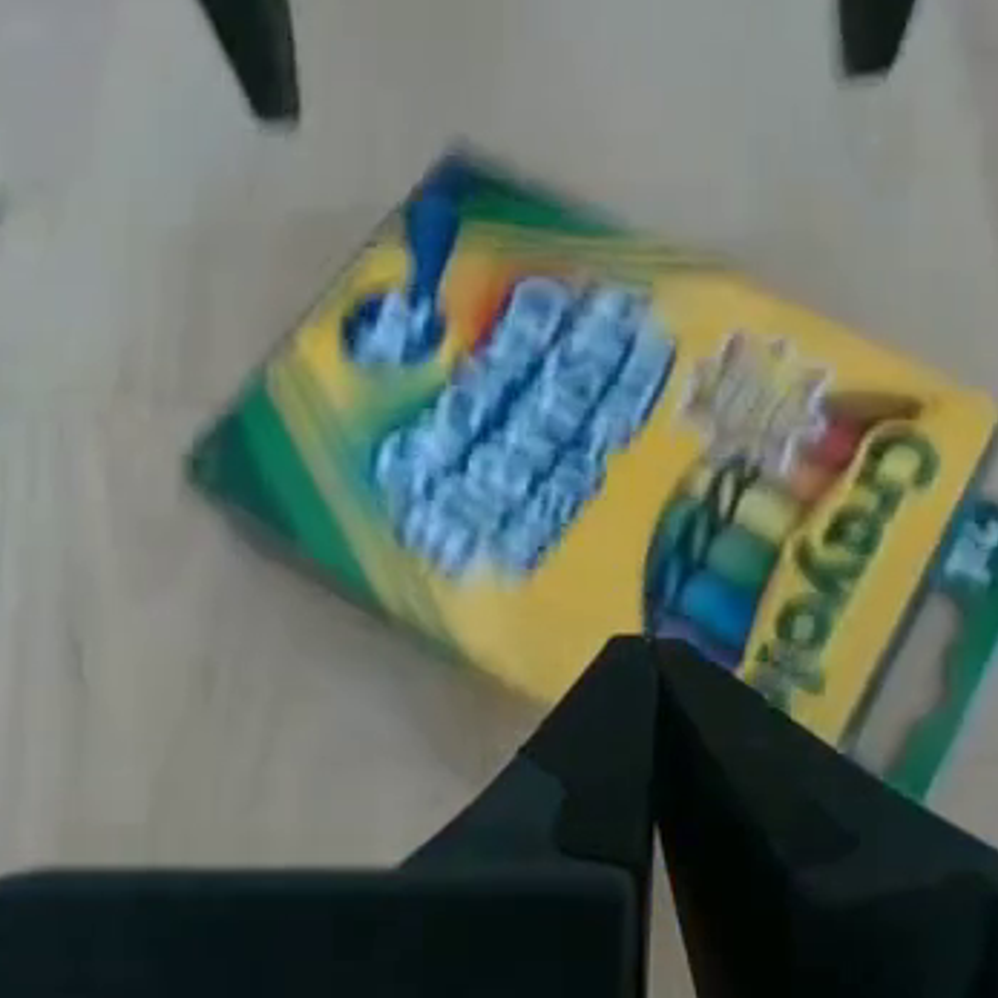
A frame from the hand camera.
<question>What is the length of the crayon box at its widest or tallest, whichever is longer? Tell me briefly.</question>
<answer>Roughly 12.2 centimetres at its longest.</answer>
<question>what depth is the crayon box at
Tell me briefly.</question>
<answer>Maybe 13.7 centimetres.</answer>
